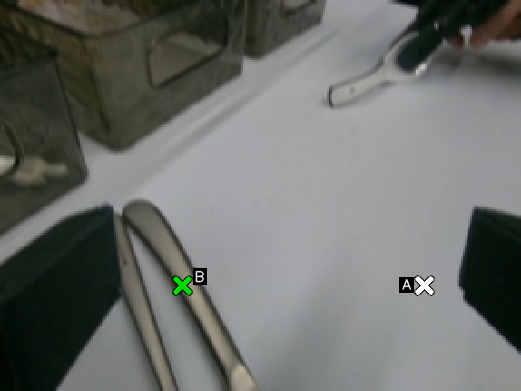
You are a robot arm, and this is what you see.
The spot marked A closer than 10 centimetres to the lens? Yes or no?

No.

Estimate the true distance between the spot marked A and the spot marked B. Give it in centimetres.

About 12.5 centimetres.

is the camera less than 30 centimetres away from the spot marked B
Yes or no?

Yes.

